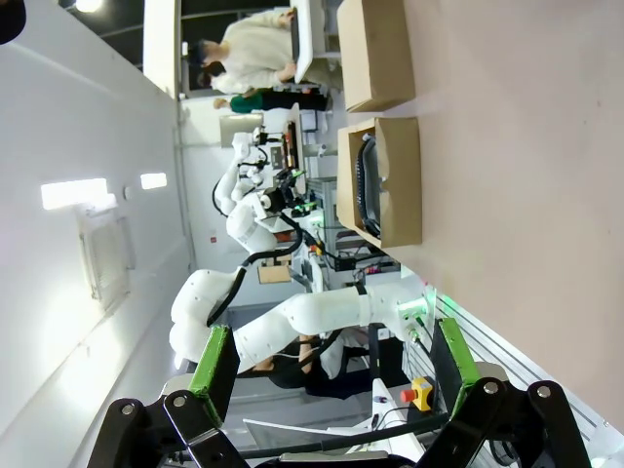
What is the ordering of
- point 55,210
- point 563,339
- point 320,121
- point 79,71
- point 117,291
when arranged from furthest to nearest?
point 320,121
point 117,291
point 79,71
point 55,210
point 563,339

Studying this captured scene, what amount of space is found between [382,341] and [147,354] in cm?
245.3

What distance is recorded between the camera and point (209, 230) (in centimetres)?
571.1

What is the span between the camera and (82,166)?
7.853 ft

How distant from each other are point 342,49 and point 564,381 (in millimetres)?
746

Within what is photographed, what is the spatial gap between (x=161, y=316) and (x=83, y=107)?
2521 mm

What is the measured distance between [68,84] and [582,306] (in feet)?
10.181

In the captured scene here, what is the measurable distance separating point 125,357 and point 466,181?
3.145 m

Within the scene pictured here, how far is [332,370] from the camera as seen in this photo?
2.859 meters

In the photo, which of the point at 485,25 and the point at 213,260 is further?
the point at 213,260

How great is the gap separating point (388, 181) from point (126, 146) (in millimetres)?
3514

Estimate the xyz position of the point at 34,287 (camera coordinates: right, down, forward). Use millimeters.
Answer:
(-1659, 277, 1653)

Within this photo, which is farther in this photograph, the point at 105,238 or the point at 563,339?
the point at 105,238

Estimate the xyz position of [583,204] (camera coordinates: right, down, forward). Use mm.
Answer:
(262, -35, 273)

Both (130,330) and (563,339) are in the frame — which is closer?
(563,339)

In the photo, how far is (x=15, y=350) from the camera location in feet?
4.457

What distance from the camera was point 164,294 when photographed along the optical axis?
411.1 centimetres

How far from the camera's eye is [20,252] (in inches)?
61.27

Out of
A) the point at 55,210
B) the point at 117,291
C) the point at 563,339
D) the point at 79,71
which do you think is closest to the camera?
the point at 563,339

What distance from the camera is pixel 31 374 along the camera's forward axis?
1.445 metres

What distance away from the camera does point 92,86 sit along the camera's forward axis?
2491 mm

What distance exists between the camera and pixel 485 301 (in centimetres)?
47.1

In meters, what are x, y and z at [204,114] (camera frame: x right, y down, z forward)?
(-1.751, -2.041, 5.336)
